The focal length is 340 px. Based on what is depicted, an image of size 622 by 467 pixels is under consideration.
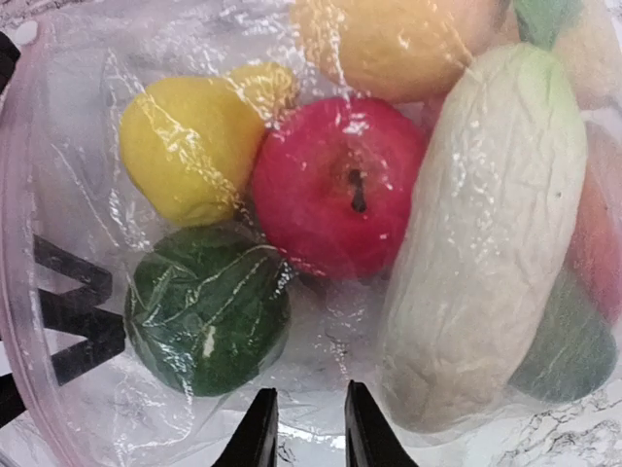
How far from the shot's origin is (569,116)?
0.061 meters

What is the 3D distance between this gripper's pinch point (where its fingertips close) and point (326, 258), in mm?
49

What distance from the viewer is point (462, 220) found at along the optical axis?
0.253 feet

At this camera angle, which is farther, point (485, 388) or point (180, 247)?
point (180, 247)

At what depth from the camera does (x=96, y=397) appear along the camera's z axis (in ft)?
0.530

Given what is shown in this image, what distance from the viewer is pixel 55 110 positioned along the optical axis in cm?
19.8

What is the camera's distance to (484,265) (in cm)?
7.6

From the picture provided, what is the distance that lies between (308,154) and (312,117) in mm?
14

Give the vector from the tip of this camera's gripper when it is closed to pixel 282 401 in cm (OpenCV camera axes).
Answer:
(-1.4, 3.9, 6.8)

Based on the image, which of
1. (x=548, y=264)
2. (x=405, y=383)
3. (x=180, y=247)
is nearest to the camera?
(x=548, y=264)

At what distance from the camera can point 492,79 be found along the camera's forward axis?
0.224 feet

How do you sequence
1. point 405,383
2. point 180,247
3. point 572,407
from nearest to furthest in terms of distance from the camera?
1. point 405,383
2. point 180,247
3. point 572,407

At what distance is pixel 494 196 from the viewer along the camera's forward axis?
7.2 centimetres

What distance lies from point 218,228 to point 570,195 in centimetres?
11.7

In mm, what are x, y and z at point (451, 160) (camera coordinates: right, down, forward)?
(36, -17, 76)

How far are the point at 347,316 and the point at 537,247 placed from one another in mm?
111

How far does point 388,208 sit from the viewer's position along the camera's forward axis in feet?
0.352

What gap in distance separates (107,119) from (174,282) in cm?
15.5

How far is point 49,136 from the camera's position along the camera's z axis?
0.635 feet

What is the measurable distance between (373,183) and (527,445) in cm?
19.7

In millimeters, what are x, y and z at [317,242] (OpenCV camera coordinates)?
(5, 4, 116)

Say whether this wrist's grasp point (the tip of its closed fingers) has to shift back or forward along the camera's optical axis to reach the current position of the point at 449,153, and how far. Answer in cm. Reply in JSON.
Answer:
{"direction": "back", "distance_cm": 1.8}

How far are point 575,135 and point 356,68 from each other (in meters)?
0.072

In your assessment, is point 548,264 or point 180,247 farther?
point 180,247

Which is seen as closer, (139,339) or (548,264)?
(548,264)

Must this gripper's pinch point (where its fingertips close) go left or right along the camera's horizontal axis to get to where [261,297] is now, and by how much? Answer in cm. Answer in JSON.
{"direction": "left", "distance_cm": 1.7}

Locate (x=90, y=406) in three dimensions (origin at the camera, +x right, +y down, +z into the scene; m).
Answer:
(-0.133, 0.110, 0.161)
